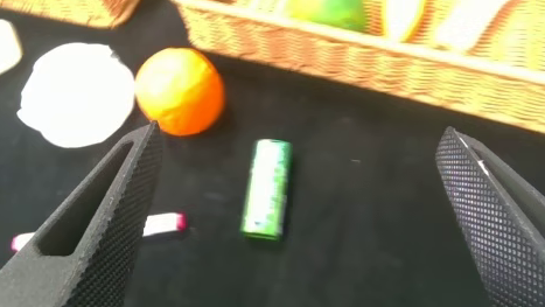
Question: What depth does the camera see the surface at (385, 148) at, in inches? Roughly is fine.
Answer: 13 in, roughly.

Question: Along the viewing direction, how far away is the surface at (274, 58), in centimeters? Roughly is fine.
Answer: It's roughly 37 cm from the lens.

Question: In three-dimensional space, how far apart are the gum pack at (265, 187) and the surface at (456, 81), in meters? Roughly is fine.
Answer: Somewhere around 0.18 m.

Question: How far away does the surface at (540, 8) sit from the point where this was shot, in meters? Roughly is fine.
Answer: It's roughly 0.36 m from the lens.

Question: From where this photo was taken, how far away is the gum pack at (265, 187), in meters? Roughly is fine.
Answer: I'd say 0.31 m.

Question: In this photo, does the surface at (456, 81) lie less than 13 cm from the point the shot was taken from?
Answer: No.

